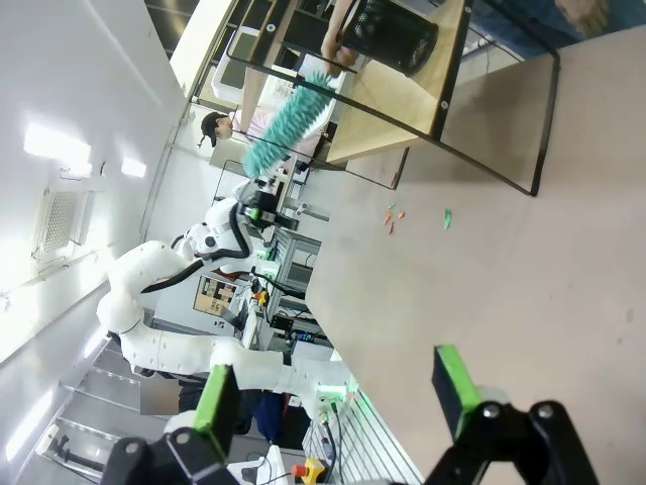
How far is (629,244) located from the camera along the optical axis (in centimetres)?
24.2

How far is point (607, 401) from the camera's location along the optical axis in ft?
0.720

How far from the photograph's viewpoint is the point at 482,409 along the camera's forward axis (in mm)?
93

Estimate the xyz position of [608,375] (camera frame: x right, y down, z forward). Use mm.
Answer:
(246, 102, 228)

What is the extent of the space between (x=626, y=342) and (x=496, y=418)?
0.793 ft

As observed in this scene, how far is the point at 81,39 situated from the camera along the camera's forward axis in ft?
5.934

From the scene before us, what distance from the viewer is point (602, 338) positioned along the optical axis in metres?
0.247

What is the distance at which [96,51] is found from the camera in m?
2.040

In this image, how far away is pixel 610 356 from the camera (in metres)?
0.232

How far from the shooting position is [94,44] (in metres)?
1.983

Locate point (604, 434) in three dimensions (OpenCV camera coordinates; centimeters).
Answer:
(23.6, 14.9, 20.8)

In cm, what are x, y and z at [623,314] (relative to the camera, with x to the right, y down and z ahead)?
(25.8, 5.1, 22.9)

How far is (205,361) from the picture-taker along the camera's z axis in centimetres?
85.1
